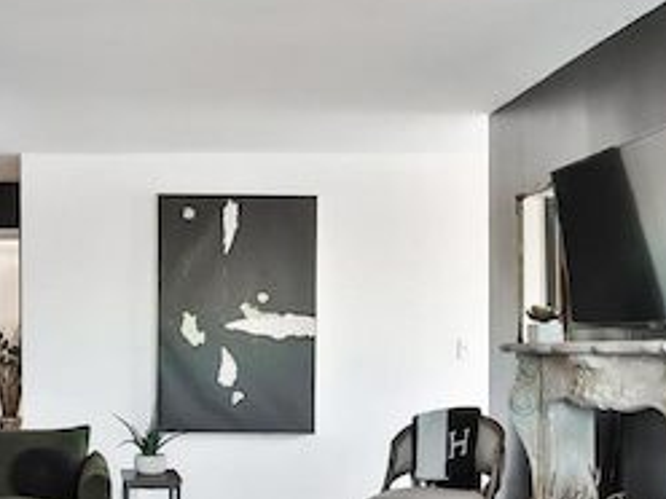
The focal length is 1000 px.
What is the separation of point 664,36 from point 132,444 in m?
4.00

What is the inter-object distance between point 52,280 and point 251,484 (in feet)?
6.17

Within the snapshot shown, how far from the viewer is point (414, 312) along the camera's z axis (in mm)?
6751

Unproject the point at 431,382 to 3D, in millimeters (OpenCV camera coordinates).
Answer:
(635, 893, 6732)

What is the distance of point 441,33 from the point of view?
4.27 m

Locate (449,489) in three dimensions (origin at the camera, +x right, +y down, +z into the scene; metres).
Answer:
(0.58, 1.23, 5.11)

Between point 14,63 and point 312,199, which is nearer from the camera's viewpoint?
point 14,63

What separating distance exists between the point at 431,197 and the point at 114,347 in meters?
2.32

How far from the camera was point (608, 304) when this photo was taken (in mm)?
4206

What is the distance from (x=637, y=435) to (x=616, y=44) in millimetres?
1614

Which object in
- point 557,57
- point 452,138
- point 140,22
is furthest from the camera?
point 452,138

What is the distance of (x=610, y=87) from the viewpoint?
14.7ft

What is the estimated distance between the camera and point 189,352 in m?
6.41

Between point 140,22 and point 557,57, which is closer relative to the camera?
point 140,22

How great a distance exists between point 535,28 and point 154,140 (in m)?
2.72

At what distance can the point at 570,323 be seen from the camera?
4.74 meters

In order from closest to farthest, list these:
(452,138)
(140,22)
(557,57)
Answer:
(140,22) < (557,57) < (452,138)

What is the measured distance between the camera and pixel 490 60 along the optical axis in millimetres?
4710

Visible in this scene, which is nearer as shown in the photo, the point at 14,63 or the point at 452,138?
the point at 14,63

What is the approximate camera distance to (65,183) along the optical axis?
6.48m

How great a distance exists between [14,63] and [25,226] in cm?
218

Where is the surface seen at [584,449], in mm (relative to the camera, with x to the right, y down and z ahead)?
(1014, 829, 4212)

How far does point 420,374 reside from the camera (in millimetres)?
6727
